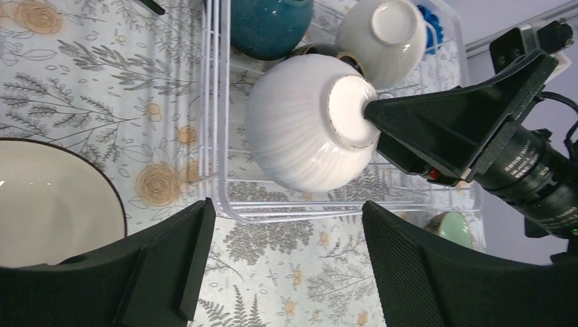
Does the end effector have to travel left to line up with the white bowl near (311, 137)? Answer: No
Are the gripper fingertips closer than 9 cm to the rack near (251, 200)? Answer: No
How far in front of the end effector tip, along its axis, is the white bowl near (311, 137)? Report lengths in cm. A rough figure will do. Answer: 6 cm
